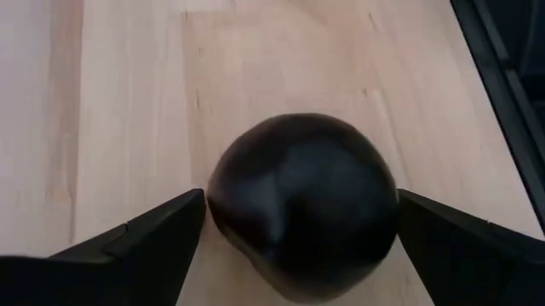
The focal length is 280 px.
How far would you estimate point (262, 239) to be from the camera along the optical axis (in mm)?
81

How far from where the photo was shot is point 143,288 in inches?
2.62

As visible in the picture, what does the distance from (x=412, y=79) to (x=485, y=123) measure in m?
0.043

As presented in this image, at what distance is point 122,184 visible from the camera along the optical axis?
113 mm

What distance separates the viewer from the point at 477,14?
15.2 centimetres

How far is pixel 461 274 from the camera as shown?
0.072 meters

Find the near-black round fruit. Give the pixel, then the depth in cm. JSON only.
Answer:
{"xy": [302, 204], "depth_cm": 7.8}

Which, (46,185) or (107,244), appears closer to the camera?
(107,244)

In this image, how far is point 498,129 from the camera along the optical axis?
0.138 meters

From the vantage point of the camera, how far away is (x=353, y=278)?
8.4cm

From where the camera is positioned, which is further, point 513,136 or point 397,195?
point 513,136

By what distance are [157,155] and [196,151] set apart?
0.053 feet

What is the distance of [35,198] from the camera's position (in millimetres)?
108

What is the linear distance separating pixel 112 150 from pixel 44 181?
0.092ft

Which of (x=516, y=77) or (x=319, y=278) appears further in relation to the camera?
(x=516, y=77)

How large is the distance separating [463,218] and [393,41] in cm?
10.6

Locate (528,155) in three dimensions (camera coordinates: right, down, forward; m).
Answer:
(0.125, 0.000, 0.134)

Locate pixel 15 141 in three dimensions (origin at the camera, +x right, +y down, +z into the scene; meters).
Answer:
(-0.108, -0.006, 0.114)
